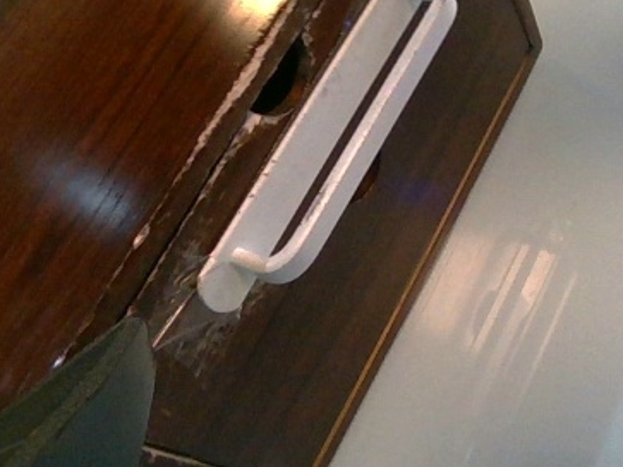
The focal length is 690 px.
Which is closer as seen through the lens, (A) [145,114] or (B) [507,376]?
(A) [145,114]

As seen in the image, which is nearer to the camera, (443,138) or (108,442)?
(108,442)

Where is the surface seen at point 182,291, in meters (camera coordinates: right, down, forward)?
(-0.051, 0.023, 0.281)

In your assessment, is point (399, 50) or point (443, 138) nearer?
point (399, 50)

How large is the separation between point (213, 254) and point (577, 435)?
21.8 centimetres

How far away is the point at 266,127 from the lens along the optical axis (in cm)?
29.2

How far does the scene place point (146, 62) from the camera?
31.8 centimetres

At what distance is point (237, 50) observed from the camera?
0.938 feet

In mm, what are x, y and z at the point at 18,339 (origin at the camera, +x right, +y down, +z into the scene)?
(-112, 40, 272)

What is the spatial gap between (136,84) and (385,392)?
0.235 meters

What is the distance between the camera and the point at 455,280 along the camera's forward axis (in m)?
0.435

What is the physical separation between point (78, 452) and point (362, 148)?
0.220 metres

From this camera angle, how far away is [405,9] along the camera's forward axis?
0.328 meters

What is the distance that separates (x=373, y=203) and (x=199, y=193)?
119mm

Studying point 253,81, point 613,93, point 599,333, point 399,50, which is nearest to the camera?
point 253,81

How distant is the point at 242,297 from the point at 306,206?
0.158ft

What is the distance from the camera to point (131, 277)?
26.5 cm

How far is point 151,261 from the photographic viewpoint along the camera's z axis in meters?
0.269

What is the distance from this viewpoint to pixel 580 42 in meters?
0.470

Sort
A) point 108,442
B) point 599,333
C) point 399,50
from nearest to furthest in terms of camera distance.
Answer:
point 108,442, point 399,50, point 599,333

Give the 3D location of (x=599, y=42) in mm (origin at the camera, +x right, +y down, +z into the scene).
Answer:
(203, -134, 462)

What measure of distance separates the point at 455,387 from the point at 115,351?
0.341 m

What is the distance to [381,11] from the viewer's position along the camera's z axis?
1.038 feet
